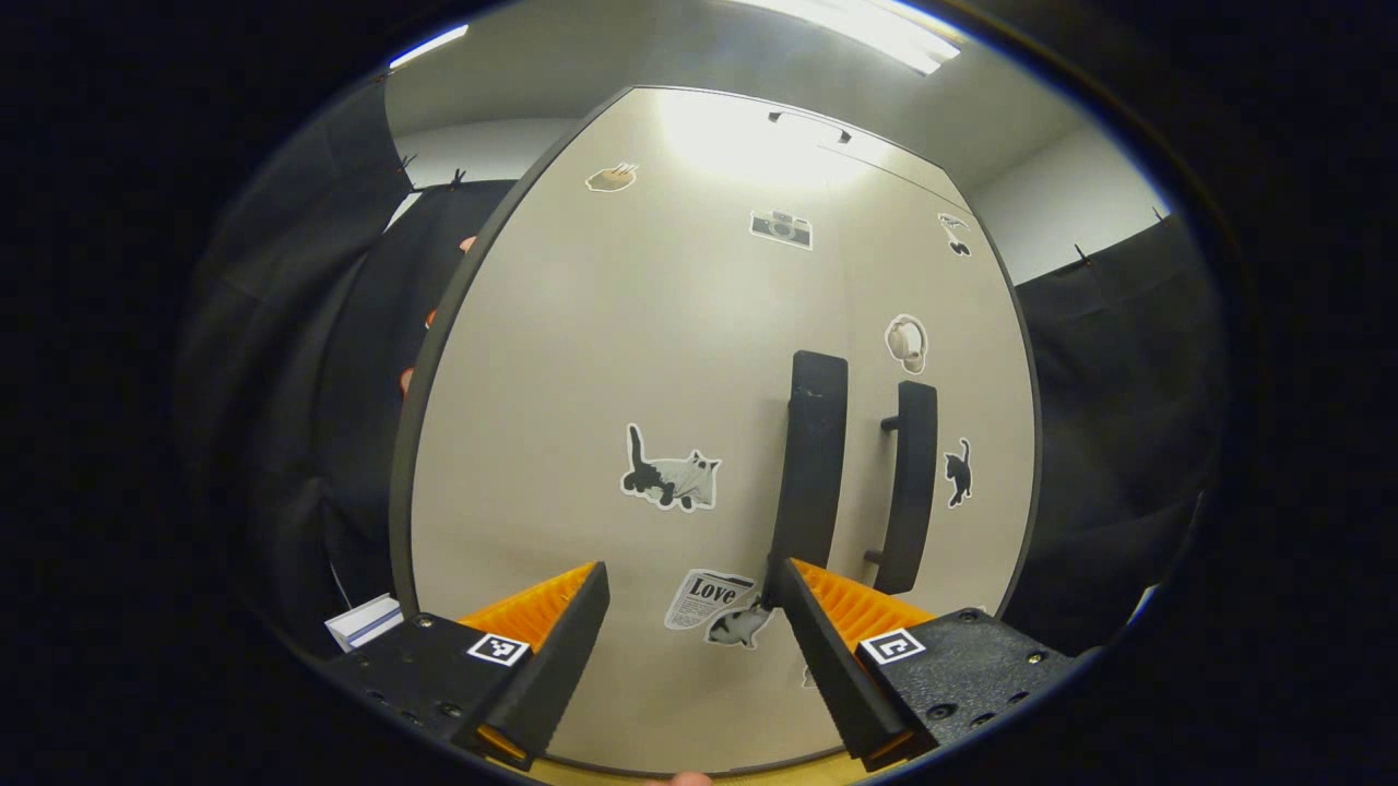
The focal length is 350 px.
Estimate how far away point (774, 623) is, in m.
0.153
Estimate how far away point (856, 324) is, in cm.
20.2
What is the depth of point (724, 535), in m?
0.163
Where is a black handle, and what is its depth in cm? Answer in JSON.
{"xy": [808, 432], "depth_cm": 14.9}
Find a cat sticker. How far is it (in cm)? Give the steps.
Position in the image: (672, 481)
Endpoints: (628, 458), (716, 495)
Apparent size = √((716 - 628)² + (495 - 458)²) = 95 px
Real size ≈ 4.8 cm
Depth = focal length × real size / apparent size = 350 × 4.8 / 95 = 17.7 cm
